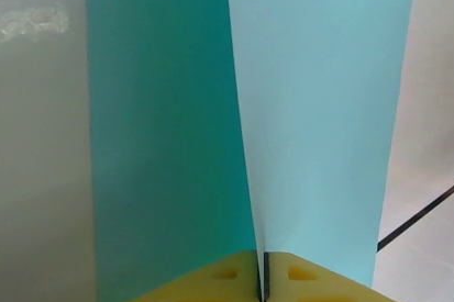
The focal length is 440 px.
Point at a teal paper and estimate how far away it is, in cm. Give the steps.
Position in the image: (169, 179)
Edges: (90, 80), (233, 73)
Apparent span = √((233 − 90)² + (80 − 73)²) = 143 px
True span ≈ 2.8 cm
Depth = focal length × true span / apparent span = 440 × 2.8 / 143 = 8.6 cm
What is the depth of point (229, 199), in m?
0.098
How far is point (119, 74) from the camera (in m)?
0.077
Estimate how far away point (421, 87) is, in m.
0.155
